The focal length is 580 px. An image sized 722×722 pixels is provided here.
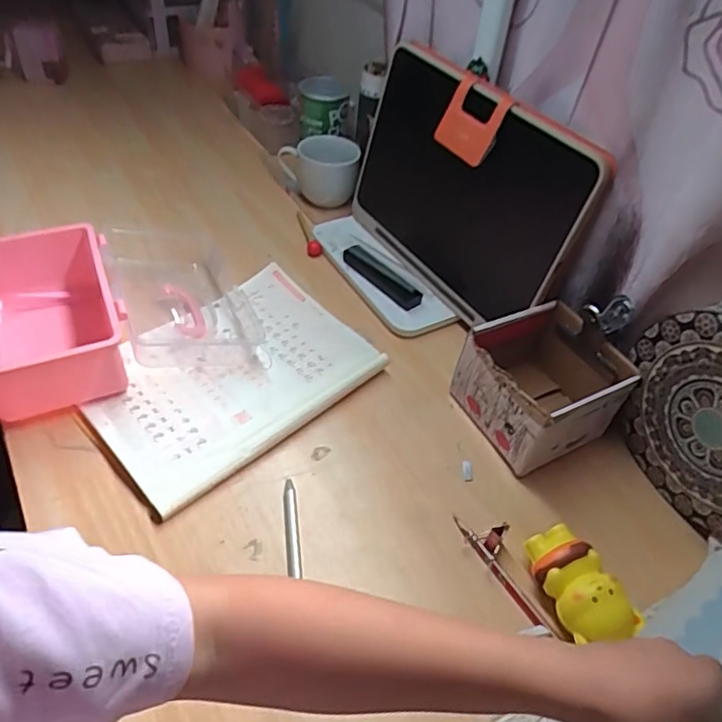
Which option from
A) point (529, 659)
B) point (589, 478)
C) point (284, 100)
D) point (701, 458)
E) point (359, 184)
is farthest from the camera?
point (284, 100)

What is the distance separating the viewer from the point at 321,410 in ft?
1.718

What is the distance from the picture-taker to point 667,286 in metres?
0.493

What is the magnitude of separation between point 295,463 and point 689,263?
0.363 meters

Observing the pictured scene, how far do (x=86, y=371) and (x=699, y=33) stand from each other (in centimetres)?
51.3

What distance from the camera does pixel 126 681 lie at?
0.221 metres

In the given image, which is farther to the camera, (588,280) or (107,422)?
(588,280)

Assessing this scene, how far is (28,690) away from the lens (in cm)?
19.8

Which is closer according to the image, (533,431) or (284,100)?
(533,431)

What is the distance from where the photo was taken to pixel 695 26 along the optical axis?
39.1 centimetres

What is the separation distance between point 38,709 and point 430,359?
44.9 centimetres

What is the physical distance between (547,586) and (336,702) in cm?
20.3

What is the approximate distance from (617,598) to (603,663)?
0.455 feet

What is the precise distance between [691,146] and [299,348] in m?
0.368

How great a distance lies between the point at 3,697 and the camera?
0.634ft

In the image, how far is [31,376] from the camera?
45.0cm

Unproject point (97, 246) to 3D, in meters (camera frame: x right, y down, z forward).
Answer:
(-0.251, -0.109, 0.551)

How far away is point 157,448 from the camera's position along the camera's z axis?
475mm

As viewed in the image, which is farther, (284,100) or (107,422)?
(284,100)

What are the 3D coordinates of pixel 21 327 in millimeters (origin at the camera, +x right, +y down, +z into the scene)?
(-356, -35, 606)

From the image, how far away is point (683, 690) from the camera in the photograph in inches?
10.62

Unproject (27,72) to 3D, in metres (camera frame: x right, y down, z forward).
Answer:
(-0.582, -0.505, 1.008)

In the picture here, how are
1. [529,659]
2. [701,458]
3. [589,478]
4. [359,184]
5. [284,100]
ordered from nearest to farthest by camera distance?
[529,659]
[701,458]
[589,478]
[359,184]
[284,100]
